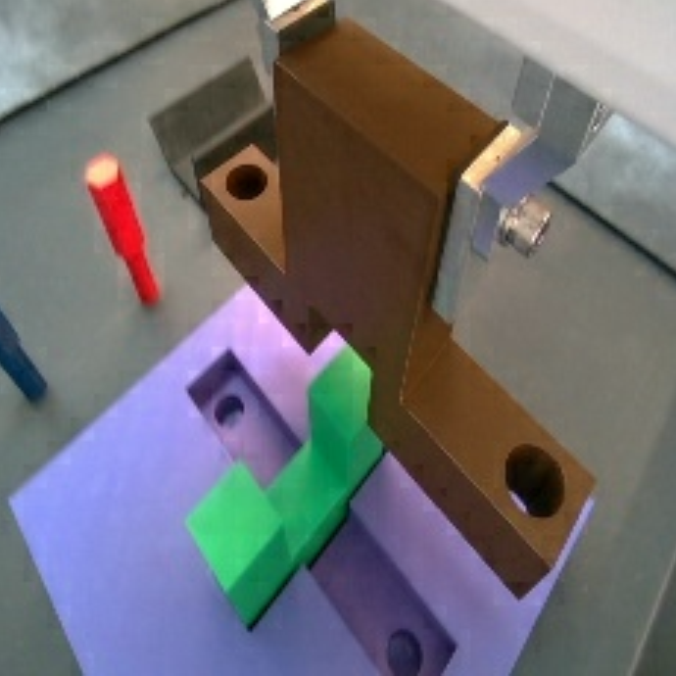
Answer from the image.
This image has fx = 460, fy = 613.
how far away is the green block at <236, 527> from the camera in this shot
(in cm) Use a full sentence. The estimated depth of the green block at <236, 527> from the camera is 19.2 centimetres.
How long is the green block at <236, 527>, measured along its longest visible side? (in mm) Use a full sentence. The longest side of the green block at <236, 527> is approximately 58 millimetres.
